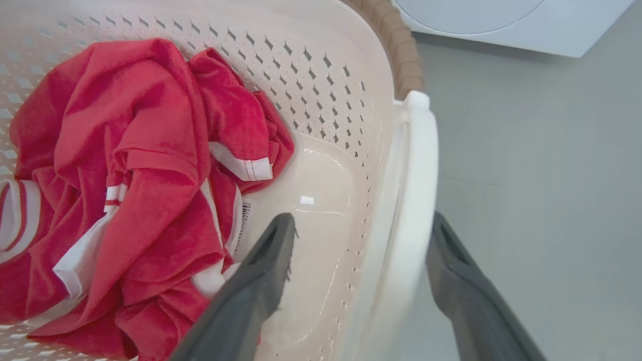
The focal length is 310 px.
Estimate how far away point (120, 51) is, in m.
0.203
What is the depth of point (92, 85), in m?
0.202
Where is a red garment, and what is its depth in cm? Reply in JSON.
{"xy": [127, 115], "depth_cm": 19.7}
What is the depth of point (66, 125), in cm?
19.9
